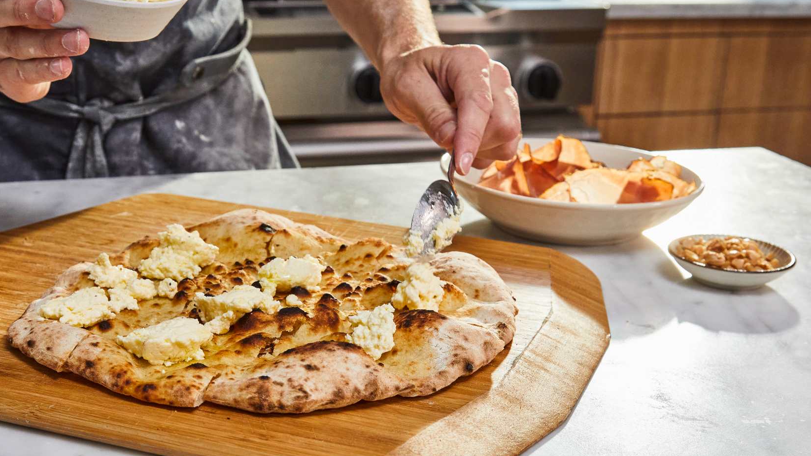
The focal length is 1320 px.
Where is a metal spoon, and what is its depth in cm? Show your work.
Position in the image: (432, 214)
Edges: (412, 255), (455, 160)
Span in pixels = sqrt((455 - 412)**2 + (255 - 160)**2) = 104 px
Real span ~ 7.4 cm
Depth = focal length * real span / span in pixels = 1320 * 7.4 / 104 = 93.9 cm
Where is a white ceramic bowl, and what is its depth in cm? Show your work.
Position in the image: (573, 214)
Edges: (457, 192), (692, 201)
Span in pixels = sqrt((692 - 457)**2 + (201 - 192)**2) = 235 px
Real span ~ 17.0 cm
Depth = focal length * real span / span in pixels = 1320 * 17.0 / 235 = 95.5 cm
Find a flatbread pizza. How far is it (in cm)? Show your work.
Position in the image: (270, 315)
Edges: (13, 323), (516, 312)
Span in pixels = sqrt((516 - 13)**2 + (323 - 312)**2) = 503 px
Real span ~ 31.0 cm
Depth = focal length * real span / span in pixels = 1320 * 31.0 / 503 = 81.4 cm
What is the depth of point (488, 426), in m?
0.744
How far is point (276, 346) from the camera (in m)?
0.794
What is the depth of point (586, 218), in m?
0.940
